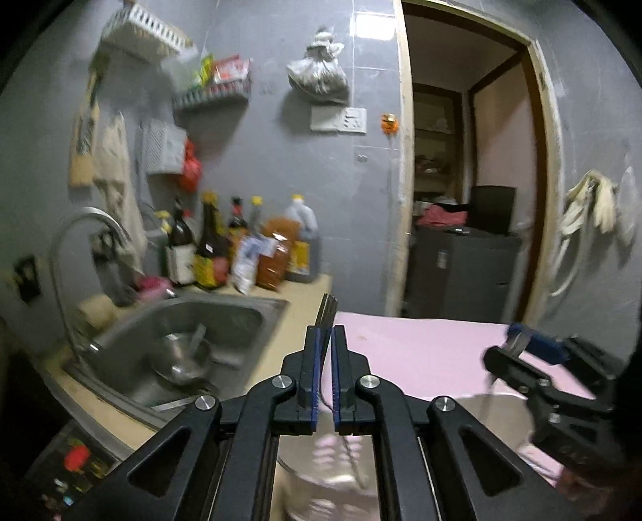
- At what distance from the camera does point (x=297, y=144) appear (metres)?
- It's roughly 0.681 m from the lens.
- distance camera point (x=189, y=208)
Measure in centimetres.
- The depth is 75.8 cm.
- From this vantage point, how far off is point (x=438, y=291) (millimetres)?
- About 1236 mm from the camera.
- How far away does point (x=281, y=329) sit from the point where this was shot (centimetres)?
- 45.3 cm or so.
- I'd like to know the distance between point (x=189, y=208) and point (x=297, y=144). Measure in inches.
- Somewhere around 17.0 in.
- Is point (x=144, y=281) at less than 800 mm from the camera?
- Yes
